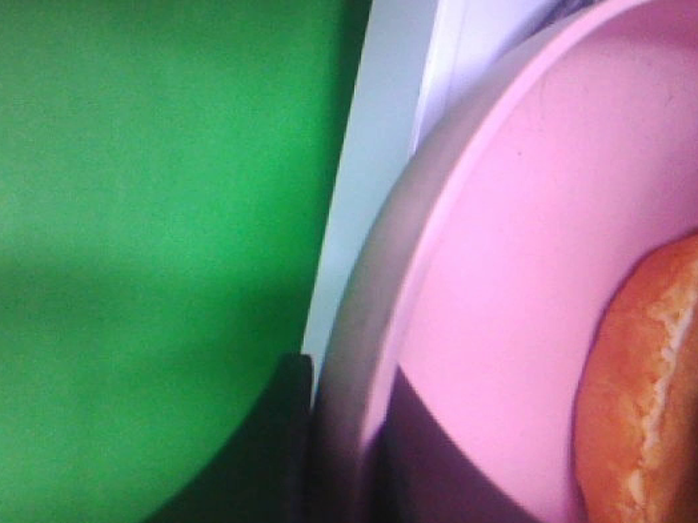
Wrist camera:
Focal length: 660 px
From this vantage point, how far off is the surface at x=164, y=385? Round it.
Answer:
about 18 cm
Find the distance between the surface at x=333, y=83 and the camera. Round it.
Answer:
about 19 cm
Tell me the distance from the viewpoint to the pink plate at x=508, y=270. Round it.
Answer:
about 15 cm
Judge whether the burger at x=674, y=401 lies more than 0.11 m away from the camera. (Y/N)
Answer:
Y
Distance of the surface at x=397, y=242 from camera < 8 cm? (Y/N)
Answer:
N
